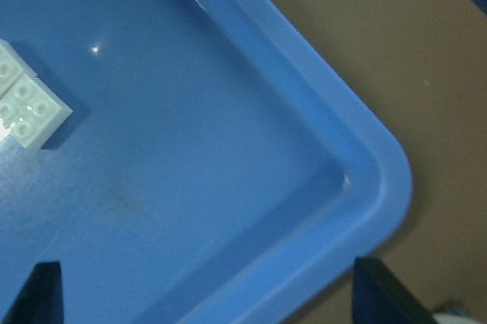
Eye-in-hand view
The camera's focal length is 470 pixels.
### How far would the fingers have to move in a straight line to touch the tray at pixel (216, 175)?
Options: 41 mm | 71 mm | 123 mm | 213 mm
123 mm

